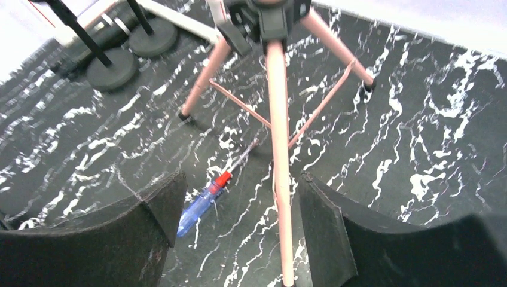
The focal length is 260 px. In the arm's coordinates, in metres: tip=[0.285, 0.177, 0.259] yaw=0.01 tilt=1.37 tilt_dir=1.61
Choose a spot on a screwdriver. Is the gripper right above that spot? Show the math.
Screwdriver: at (211, 192)
Where the gripper would land: (275, 240)
Error right in the image ≈ -0.091 m
Error up in the image ≈ 0.071 m
Image right, in the arm's axes = (cos(yaw), sin(yaw)) = (cos(0.01), sin(0.01)) = (1.000, 0.010)
Image up, in the arm's axes = (-sin(yaw), cos(yaw)) = (-0.010, 1.000)
Move = error right * image right + error up * image up = -0.091 * (1.000, 0.010) + 0.071 * (-0.010, 1.000) = (-0.092, 0.070) m
New position = tip + move = (0.285, 0.177) + (-0.092, 0.070) = (0.193, 0.247) m
Length of the move = sqrt((-0.092)^2 + 0.070^2) = 0.116 m
Lined up (within 0.02 m)? 0.116 >= 0.02, so no
